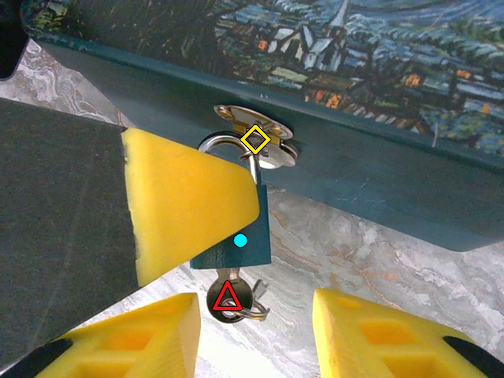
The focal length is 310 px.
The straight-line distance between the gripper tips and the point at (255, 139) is two inches.
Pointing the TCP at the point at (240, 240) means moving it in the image up.
